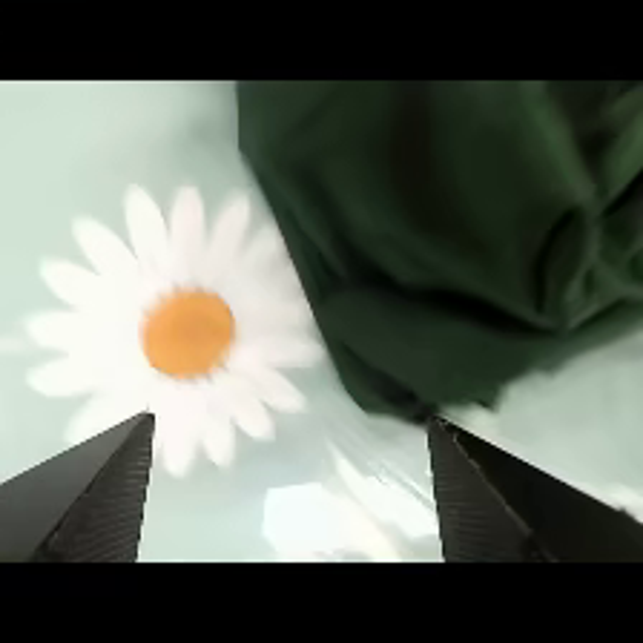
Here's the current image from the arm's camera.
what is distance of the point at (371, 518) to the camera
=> Approx. 332 millimeters.
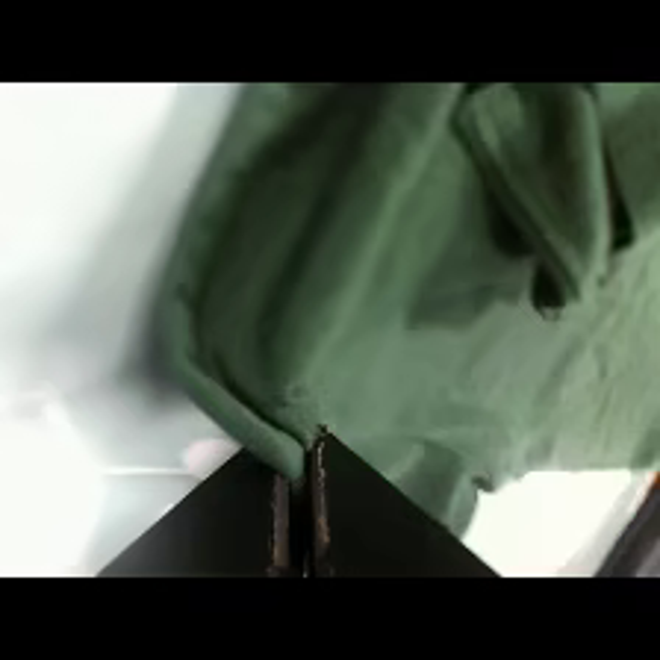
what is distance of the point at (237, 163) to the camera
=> Approx. 156 millimeters.
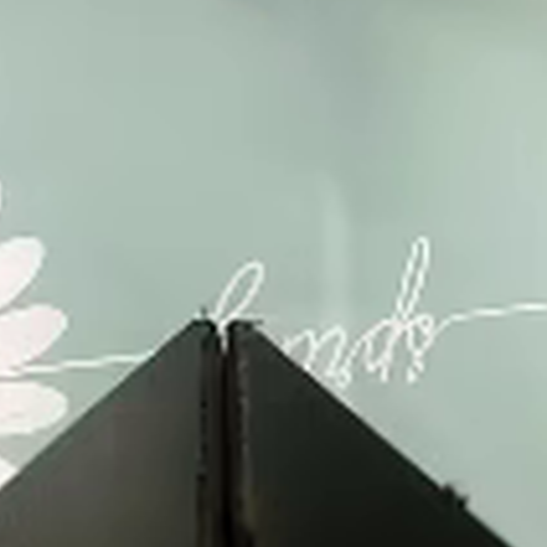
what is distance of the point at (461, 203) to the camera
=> Approx. 394 millimeters.
